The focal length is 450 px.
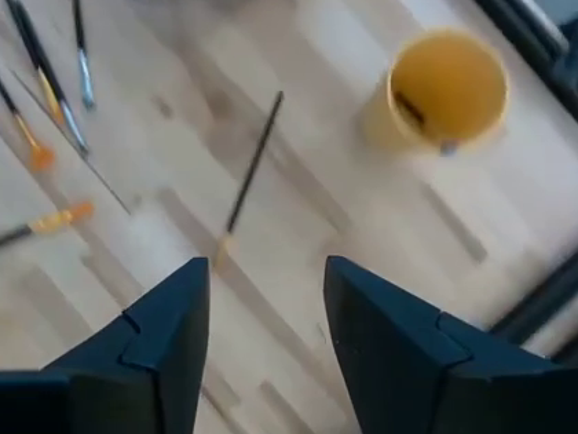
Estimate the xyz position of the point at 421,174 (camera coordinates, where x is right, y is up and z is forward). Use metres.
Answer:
(0.116, 0.038, 0.416)

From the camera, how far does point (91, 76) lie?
37.1 cm

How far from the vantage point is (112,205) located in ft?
1.226

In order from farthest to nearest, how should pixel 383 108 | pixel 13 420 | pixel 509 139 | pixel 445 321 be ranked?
pixel 509 139
pixel 383 108
pixel 445 321
pixel 13 420

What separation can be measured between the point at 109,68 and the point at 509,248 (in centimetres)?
39.0

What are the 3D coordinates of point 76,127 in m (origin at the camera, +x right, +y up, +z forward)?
(-0.183, 0.077, 0.366)

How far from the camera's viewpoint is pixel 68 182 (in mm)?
368

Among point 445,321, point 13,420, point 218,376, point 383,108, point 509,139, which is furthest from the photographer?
point 509,139

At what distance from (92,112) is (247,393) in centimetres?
27.8

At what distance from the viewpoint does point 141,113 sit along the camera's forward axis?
1.239 feet

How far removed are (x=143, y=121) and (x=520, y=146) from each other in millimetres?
338

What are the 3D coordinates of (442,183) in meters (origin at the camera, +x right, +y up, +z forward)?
(0.135, 0.030, 0.419)

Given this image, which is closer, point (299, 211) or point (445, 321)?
point (445, 321)

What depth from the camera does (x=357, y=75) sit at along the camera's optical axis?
16.00 inches

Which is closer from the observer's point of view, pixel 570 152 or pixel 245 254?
pixel 245 254

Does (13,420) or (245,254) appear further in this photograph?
(245,254)

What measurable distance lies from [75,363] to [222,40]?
1.234ft

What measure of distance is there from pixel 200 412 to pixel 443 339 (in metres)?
0.363

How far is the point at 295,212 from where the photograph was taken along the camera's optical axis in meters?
0.398

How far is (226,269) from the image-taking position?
38.9 cm

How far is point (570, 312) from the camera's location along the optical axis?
1.423 ft

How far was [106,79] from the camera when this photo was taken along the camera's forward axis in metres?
0.373

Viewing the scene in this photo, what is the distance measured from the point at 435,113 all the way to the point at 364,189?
0.085 metres
